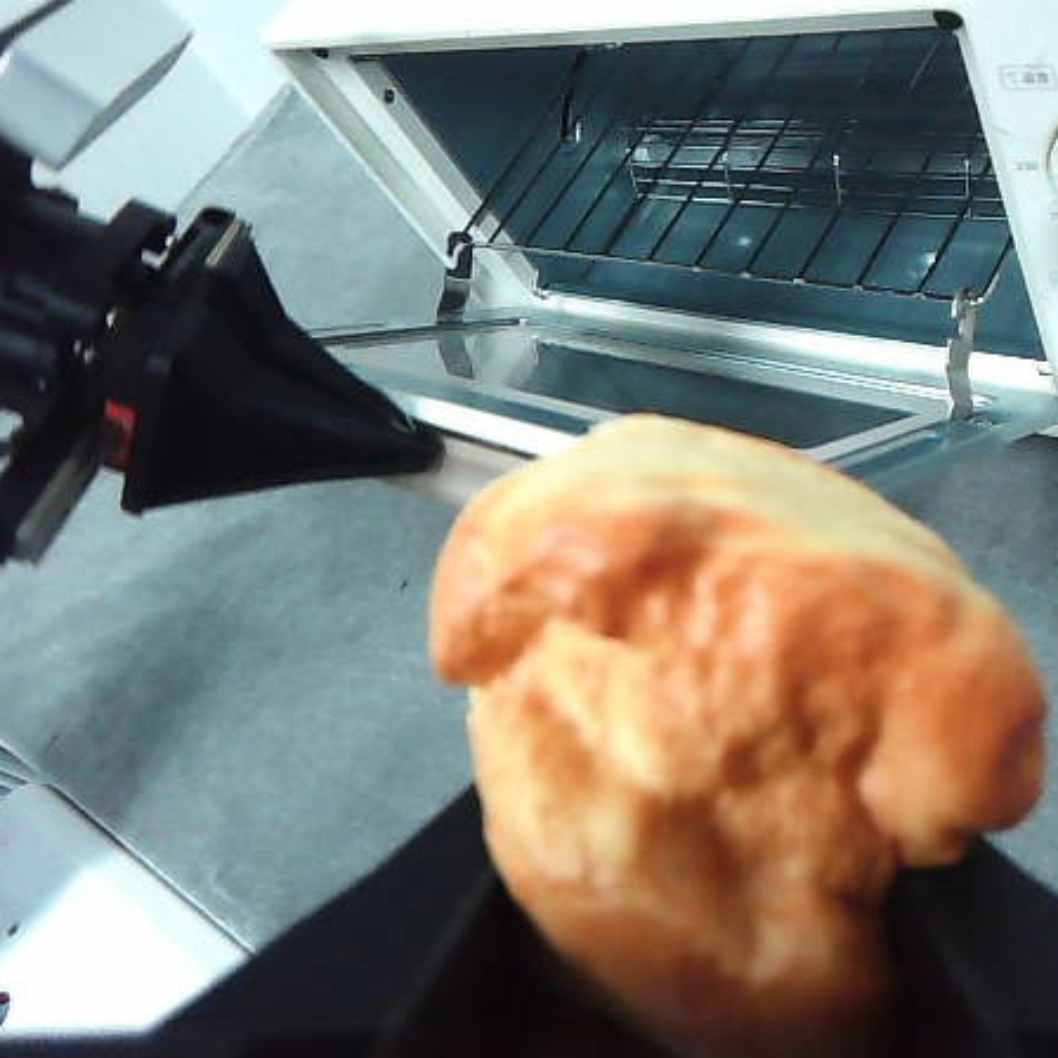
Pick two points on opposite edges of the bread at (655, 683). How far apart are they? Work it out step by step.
Actual size ≈ 4.5 cm
Edges: (450, 532), (902, 865)
Size in the image = √((902 - 450)² + (865 - 532)²) = 561 px
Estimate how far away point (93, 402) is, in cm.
32.1
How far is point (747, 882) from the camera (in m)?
0.077
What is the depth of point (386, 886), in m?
0.084
